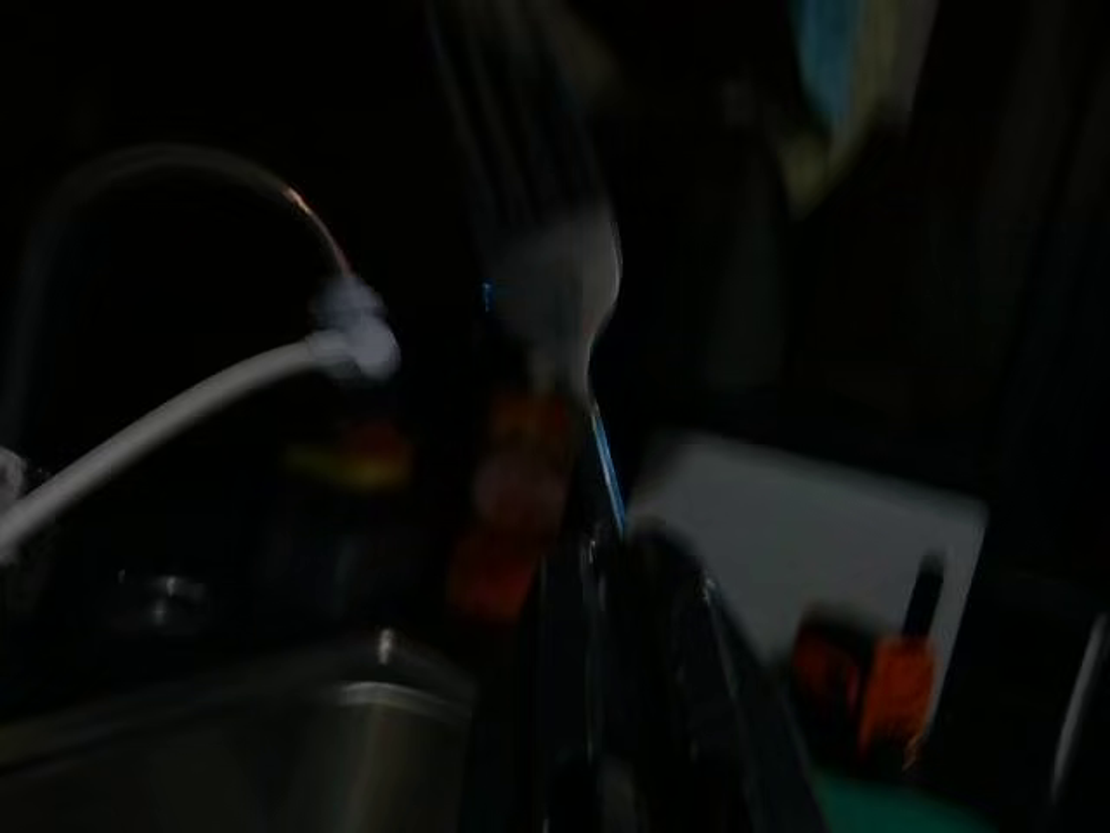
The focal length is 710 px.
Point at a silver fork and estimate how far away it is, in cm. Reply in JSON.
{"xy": [545, 229], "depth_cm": 12.1}
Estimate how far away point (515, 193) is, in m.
0.12
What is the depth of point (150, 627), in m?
0.47
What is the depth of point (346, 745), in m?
0.52
